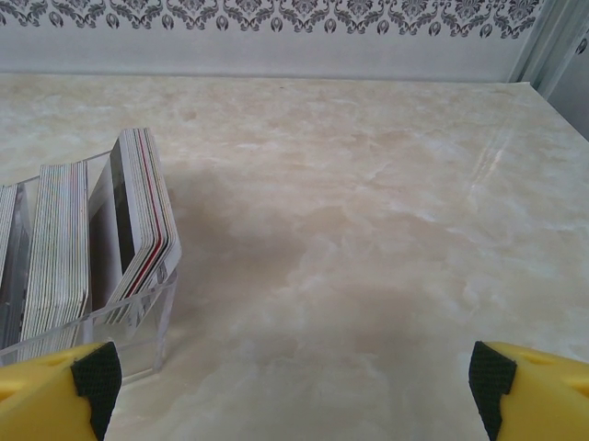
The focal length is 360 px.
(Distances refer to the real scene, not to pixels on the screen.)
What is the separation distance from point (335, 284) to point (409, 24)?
13.33 inches

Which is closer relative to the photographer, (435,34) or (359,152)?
(359,152)

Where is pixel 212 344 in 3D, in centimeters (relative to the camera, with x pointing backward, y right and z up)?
(-18.5, -4.2, -6.2)

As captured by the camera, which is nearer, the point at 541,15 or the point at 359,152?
the point at 359,152

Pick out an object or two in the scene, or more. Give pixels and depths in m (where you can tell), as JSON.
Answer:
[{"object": "clear plastic stand", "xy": [139, 317]}, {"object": "credit cards", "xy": [139, 221], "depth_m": 0.144}]

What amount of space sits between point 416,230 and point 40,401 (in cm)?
22.4

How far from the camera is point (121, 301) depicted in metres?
0.14

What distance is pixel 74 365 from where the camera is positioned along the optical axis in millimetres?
77

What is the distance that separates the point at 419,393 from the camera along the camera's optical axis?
0.17 m

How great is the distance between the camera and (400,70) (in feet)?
1.40

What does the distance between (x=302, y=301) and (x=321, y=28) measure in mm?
331

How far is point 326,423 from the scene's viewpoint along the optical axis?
0.16 metres

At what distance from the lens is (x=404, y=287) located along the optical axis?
0.701ft

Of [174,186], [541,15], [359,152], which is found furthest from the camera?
[541,15]

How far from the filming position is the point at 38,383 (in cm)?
7.0

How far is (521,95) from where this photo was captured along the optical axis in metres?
0.39

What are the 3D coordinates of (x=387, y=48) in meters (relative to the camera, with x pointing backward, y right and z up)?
(-0.417, 0.108, 0.204)

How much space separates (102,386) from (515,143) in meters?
0.36
